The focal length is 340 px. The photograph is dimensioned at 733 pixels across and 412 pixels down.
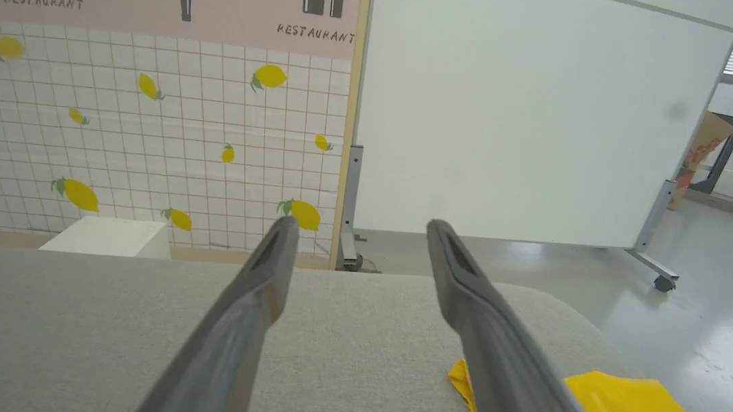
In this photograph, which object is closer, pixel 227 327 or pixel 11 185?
pixel 227 327

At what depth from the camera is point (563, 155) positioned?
112.2 centimetres

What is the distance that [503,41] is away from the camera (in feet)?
3.12

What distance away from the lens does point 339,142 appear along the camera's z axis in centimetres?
85.5

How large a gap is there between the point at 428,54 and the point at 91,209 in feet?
3.37

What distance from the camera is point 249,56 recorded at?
0.75 meters

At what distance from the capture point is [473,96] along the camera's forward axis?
1.01m

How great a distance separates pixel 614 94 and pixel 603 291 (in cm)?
65.4

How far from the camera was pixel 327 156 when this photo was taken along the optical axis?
86.5 centimetres

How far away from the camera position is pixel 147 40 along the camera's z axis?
711 mm

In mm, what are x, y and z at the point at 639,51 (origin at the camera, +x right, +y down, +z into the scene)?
(826, -468, 1003)

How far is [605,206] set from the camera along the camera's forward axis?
1223 mm

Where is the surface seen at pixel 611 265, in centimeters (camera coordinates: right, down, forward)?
(95.0, 23.2, 132.4)

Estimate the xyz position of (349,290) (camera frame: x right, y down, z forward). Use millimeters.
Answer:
(-21, 104, 415)

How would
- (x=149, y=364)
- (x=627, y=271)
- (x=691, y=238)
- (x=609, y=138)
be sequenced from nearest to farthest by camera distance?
(x=149, y=364) → (x=609, y=138) → (x=627, y=271) → (x=691, y=238)

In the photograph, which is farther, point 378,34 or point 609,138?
point 609,138

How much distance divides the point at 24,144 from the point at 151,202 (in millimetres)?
332

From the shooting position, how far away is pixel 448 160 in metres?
1.09

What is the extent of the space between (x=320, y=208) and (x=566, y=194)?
2.840 ft

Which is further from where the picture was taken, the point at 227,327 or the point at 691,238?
the point at 691,238

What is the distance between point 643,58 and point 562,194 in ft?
1.56

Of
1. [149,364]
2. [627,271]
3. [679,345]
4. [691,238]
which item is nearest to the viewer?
[149,364]

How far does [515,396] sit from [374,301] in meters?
0.35
